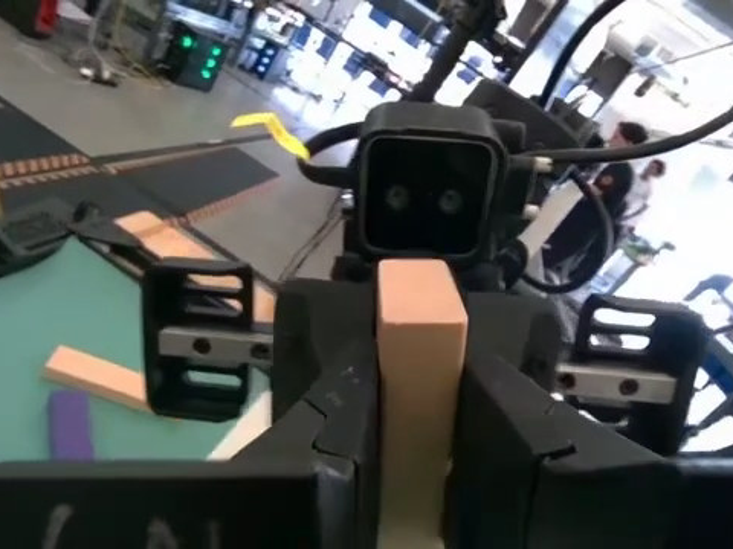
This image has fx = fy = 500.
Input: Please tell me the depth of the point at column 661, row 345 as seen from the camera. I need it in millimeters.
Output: Approx. 169 millimeters
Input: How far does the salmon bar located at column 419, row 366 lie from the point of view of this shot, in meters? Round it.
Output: Approx. 0.09 meters
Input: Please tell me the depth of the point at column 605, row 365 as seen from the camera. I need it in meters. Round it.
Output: Approx. 0.17 meters
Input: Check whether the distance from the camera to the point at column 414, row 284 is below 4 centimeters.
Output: No
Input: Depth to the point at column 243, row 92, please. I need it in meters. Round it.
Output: Approx. 4.68 meters
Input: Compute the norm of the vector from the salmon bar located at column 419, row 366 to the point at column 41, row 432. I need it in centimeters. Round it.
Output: Approx. 39 centimeters
